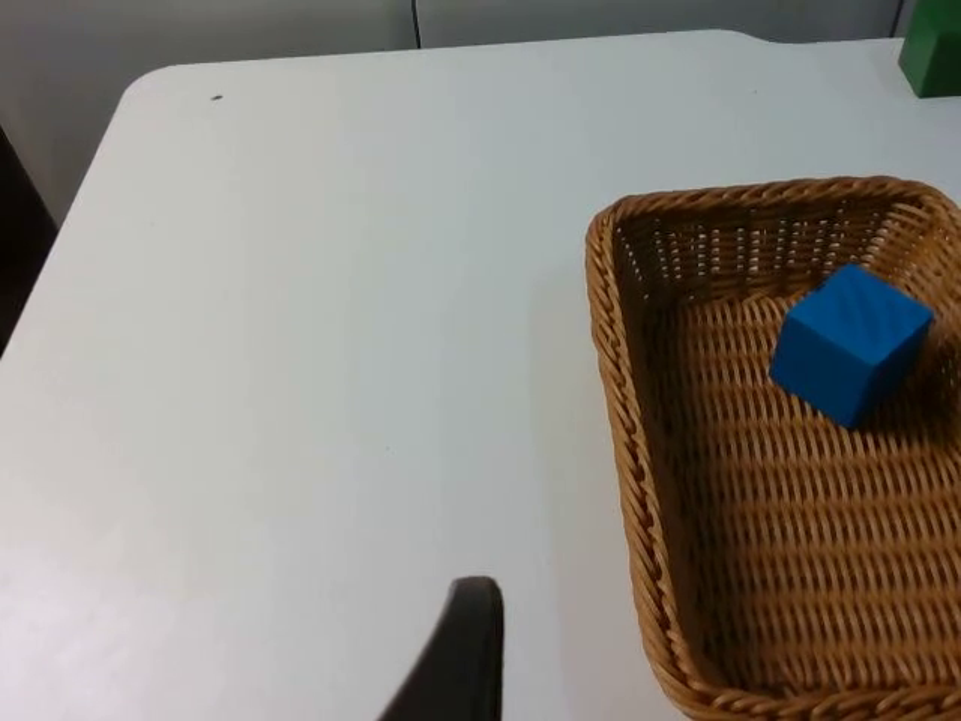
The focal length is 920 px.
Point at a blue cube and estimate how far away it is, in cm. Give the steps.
Pixel: (849, 344)
Edges: (809, 401), (886, 284)
Apparent size = √((886 - 809)² + (401 - 284)²) = 140 px
Actual size ≈ 6.9 cm
Distance from the camera = focal length × actual size / apparent size = 920 × 6.9 / 140 = 45.3 cm
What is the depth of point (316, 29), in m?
0.83
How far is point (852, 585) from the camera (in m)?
0.42
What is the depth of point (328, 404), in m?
0.53
